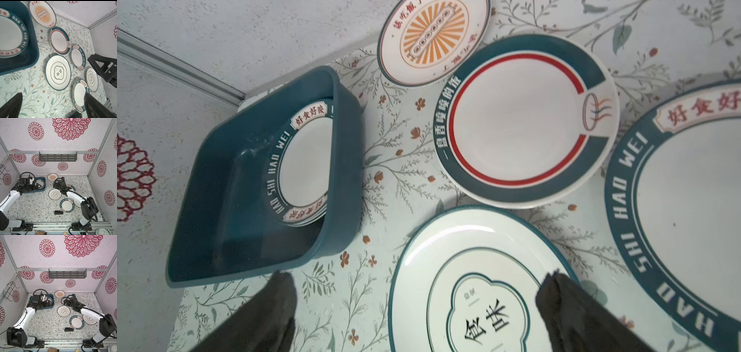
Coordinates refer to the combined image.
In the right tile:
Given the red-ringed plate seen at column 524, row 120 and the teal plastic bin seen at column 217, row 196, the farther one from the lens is the teal plastic bin.
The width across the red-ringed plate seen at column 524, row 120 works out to 17.7 cm.
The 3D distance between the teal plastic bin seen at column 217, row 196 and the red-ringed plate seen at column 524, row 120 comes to 54.1 cm.
